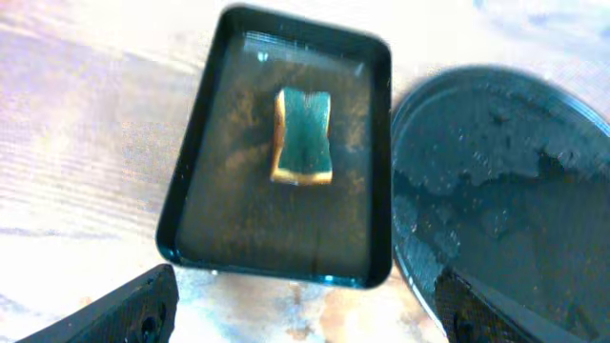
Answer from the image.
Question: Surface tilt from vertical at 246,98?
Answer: 89°.

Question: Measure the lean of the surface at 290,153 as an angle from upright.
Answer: 87°.

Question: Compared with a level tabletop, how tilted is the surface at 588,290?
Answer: 0°.

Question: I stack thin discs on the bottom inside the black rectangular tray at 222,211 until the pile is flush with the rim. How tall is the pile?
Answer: 3 cm.

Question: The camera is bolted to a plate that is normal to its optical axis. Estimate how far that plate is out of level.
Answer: 24°.

